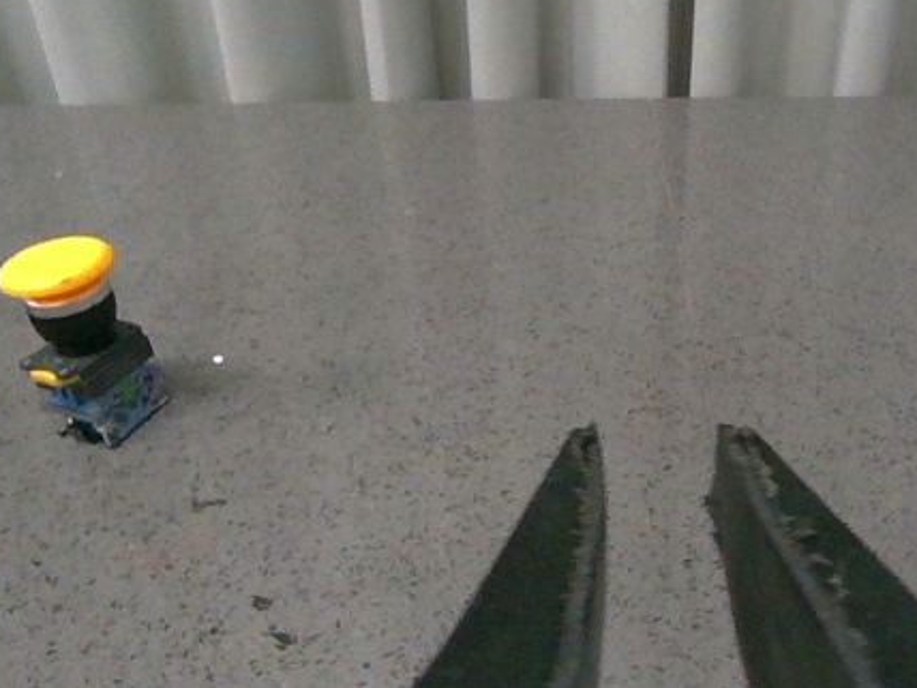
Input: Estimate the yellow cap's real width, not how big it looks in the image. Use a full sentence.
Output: The breadth of the yellow cap is about 3.7 cm.
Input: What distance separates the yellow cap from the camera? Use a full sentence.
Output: From where the picture was taken, the yellow cap is about 30.6 cm away.
